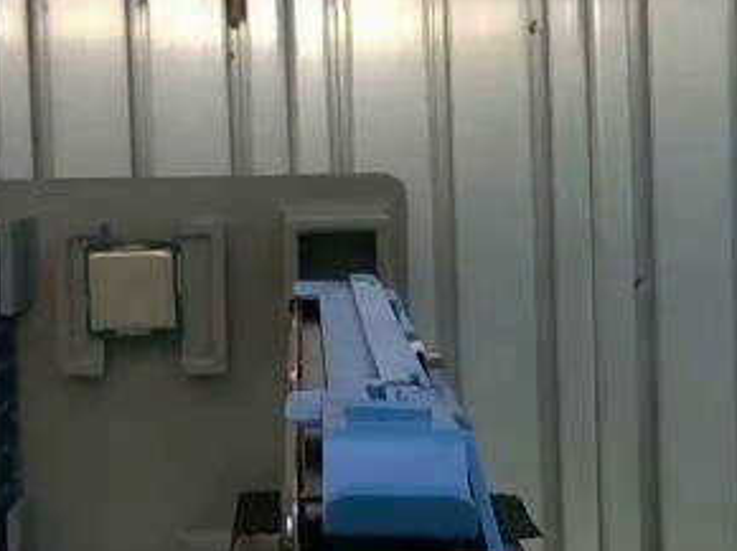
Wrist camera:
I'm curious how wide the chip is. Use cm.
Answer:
3.4 cm.
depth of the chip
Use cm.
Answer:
38.4 cm.
